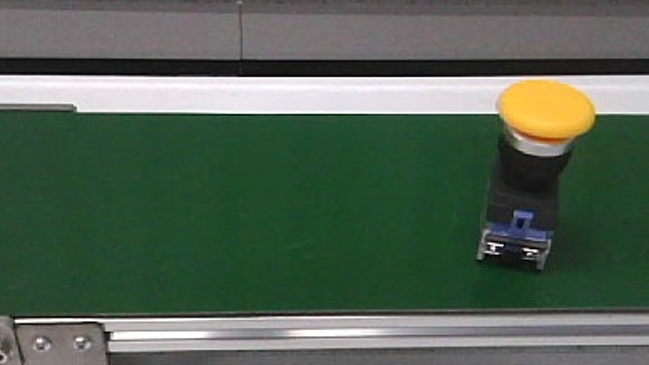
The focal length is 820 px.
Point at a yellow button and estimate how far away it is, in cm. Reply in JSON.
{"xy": [546, 109], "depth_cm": 33.3}
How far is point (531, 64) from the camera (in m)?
0.624
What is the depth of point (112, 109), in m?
0.565
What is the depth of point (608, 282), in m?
0.358
